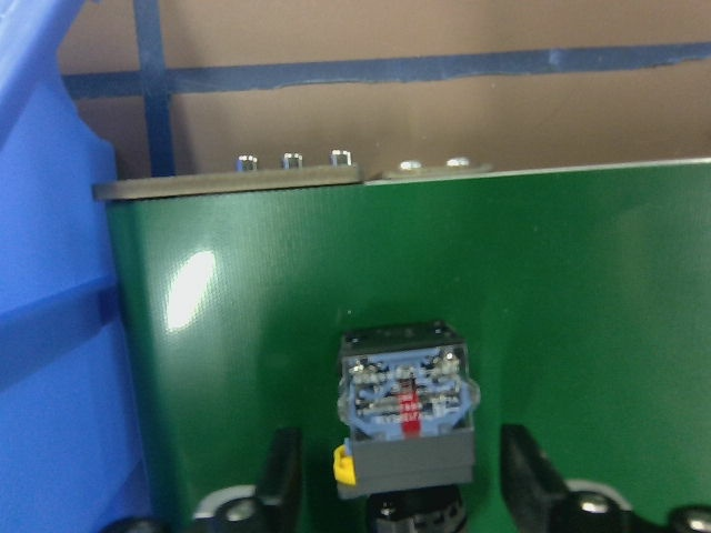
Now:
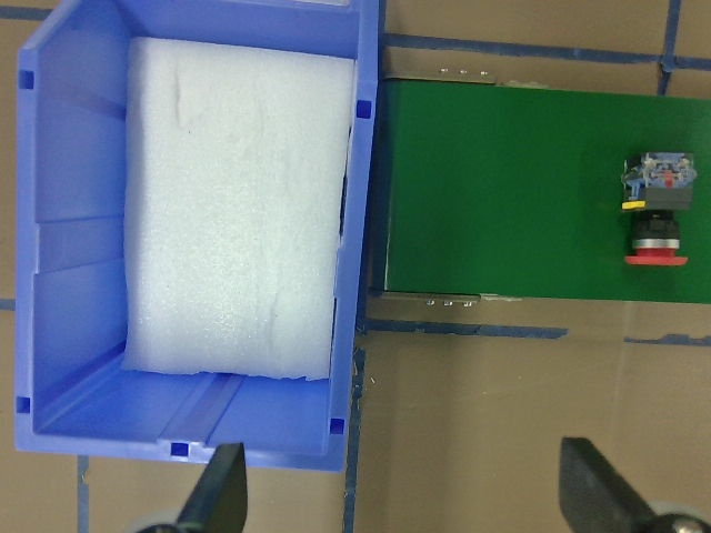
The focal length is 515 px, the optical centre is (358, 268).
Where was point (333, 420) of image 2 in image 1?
out of view
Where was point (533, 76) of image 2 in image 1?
[473, 115]
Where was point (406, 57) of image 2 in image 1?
[214, 112]
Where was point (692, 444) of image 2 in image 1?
out of view
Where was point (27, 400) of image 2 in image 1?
out of view
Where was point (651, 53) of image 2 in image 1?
[702, 41]
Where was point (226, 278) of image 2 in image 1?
out of view
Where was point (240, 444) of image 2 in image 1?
on the gripper
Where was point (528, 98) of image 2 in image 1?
[442, 205]
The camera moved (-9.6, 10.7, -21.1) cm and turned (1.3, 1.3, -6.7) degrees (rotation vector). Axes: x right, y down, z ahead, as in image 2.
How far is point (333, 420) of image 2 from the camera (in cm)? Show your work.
Match in image 1: out of view, so can't triangulate
Estimated depth ≈ 31.7 cm
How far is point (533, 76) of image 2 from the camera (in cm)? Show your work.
Match in image 1: (473, 115)
Lens distortion: small
Corrected for the turn = (473, 115) rotated by (-1.3, -1.3, 6.7) degrees = (476, 142)
Shift in y = 142 - 76 = 66 px
Pixels from centre = 142 - 268 = -126 px
Depth = (focal length * move down - pixels from centre * move ahead) / shift = (515 * 10.7 - (-126) * (-21.1)) / 66 = (5510.5 - 2658.6) / 66 = 2851.9 / 66 = 43.2 cm
